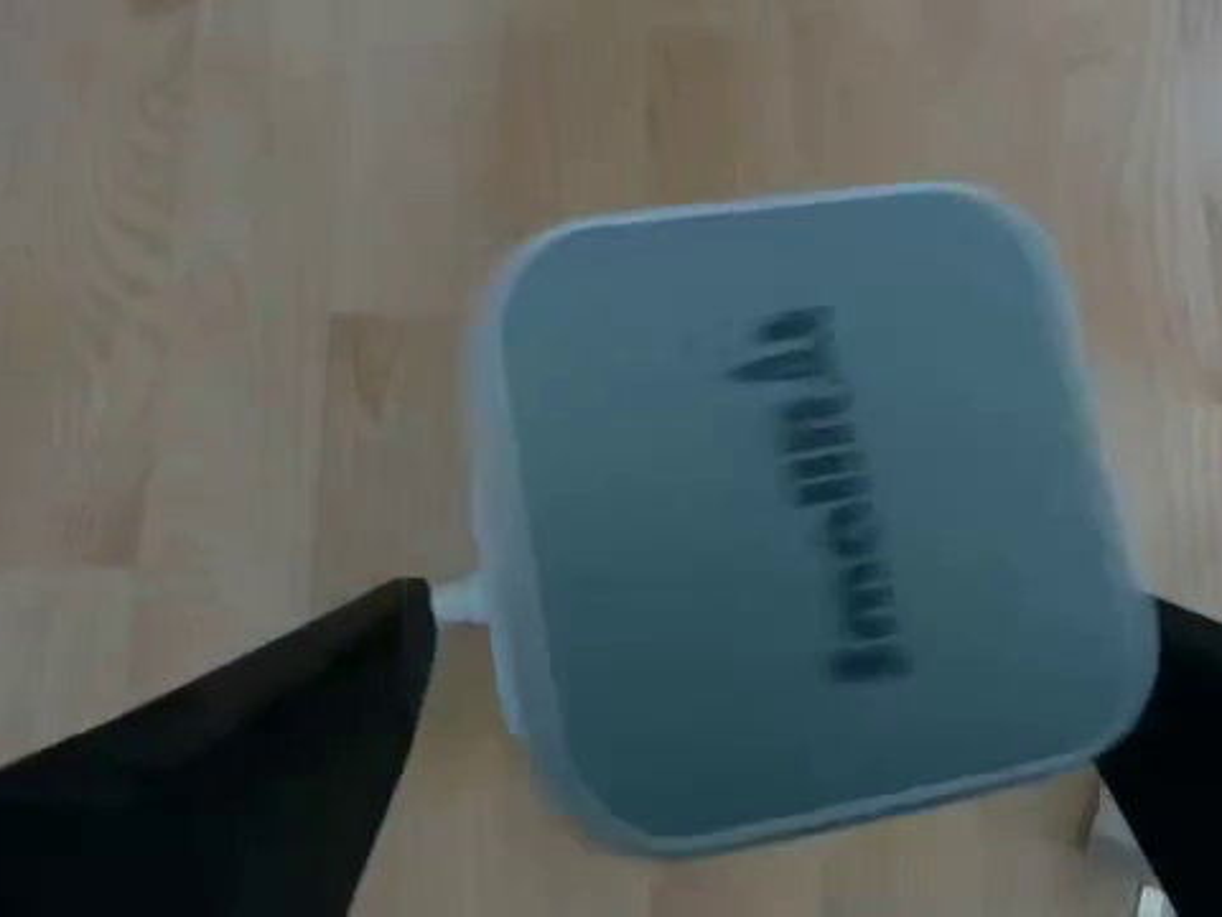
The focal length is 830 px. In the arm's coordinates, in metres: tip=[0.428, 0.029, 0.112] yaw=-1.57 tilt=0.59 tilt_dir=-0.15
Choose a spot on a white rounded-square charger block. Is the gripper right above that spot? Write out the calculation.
White rounded-square charger block: pixel (823, 620)
Going straight down, the gripper lands at: (736, 600)
Error right in the image: about -0.001 m
Error up in the image: about -0.004 m
Image right, in the arm's axes = (cos(yaw), sin(yaw)) = (cos(-1.57), sin(-1.57)) = (0.001, -1.000)
Image up, in the arm's axes = (-sin(yaw), cos(yaw)) = (1.000, 0.001)
Move = error right * image right + error up * image up = -0.001 * (0.001, -1.000) + (-0.004) * (1.000, 0.001) = (-0.004, 0.001) m
Goal = tip + move = (0.428, 0.029) + (-0.004, 0.001) = (0.424, 0.030) m
Length of the move = sqrt((-0.004)^2 + 0.001^2) = 0.004 m
Lined up (within 0.02 m)? 0.004 < 0.02, so yes
